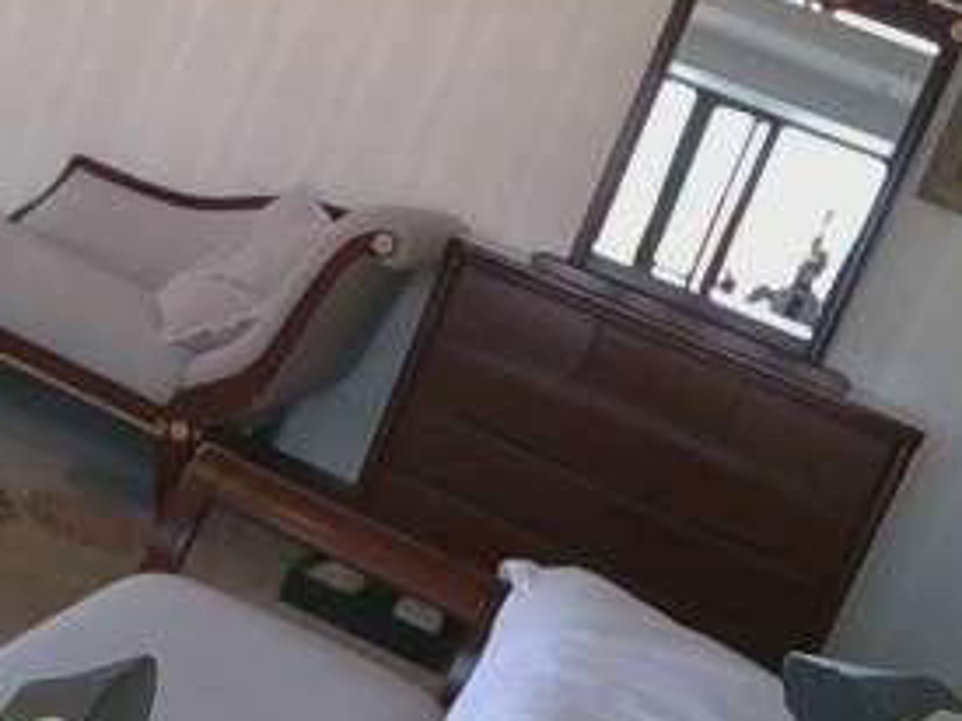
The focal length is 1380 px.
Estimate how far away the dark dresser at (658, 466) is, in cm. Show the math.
Actual span ~ 113.4 cm
Edges: (407, 368), (867, 548)
Apparent span = sqrt((867 - 407)**2 + (548 - 368)**2) = 494 px
Distance = focal length * actual span / apparent span = 1380 * 113.4 / 494 = 316.8 cm
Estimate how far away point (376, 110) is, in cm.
378.3
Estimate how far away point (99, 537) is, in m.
2.987
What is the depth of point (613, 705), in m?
1.423
